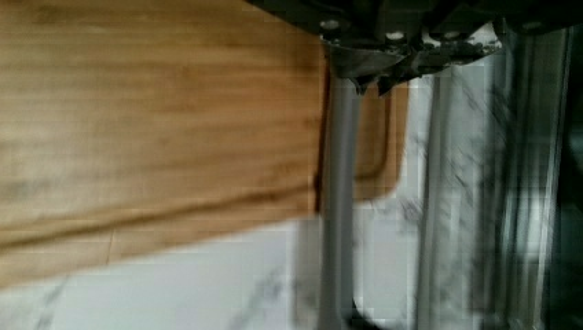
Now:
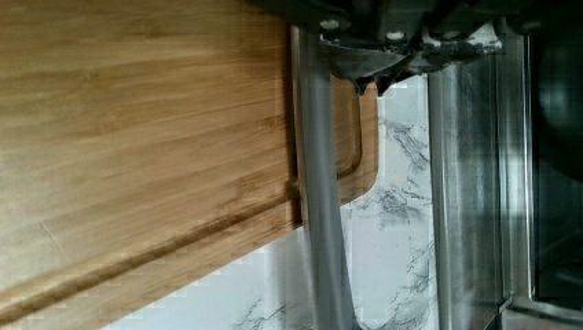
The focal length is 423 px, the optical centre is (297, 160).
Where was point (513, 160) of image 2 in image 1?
[535, 193]
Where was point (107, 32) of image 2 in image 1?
[199, 39]
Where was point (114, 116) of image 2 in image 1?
[194, 100]
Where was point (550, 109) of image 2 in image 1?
[577, 152]
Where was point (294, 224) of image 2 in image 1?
[316, 211]
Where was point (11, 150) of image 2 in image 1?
[123, 112]
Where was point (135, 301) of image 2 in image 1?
[186, 238]
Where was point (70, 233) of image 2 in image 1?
[151, 178]
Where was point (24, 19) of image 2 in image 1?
[145, 24]
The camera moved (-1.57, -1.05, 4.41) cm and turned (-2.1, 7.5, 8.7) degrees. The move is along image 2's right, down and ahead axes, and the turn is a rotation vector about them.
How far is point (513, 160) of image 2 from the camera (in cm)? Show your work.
In image 1: (535, 193)
Lens distortion: small
Corrected for the turn = (535, 193) rotated by (2.1, -7.5, -8.7) degrees = (468, 146)
Disparity in x = 468 - 513 = -45 px
Pixels from centre = 468 - 297 = 171 px
Depth = (focal length · move right - pixels from centre · move ahead) / disparity = (423 · (-1.57) - 171 · 4.41) / (-45) = (-664.11 - 754.11) / (-45) = -1418.22 / (-45) = 31.5 cm
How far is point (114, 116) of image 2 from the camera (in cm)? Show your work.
In image 1: (194, 100)
Lens distortion: small
Corrected for the turn = (194, 100) rotated by (2.1, -7.5, -8.7) degrees = (123, 103)
Disparity in y = 103 - 116 = -13 px
Pixels from centre = 103 - 160 = -57 px
Depth = (focal length · move down - pixels from centre · move ahead) / disparity = (423 · (-1.05) - (-57) · 4.41) / (-13) = (-444.15 - (-251.37)) / (-13) = -192.78 / (-13) = 14.8 cm
